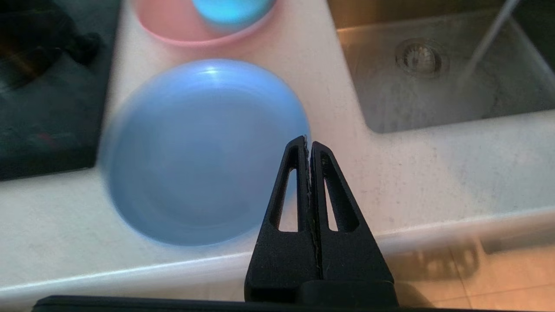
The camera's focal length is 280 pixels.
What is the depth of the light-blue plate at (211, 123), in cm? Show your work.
Physical size ≈ 20.3 cm
Endpoints: (150, 237), (245, 62)
Size in the image = sqrt((245 - 150)^2 + (237 - 62)^2) = 199 px
Distance from the camera = focal length * physical size / size in the image = 280 * 20.3 / 199 = 28.6 cm
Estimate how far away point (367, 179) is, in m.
0.28
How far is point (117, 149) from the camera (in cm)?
29.0
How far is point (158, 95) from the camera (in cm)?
31.6
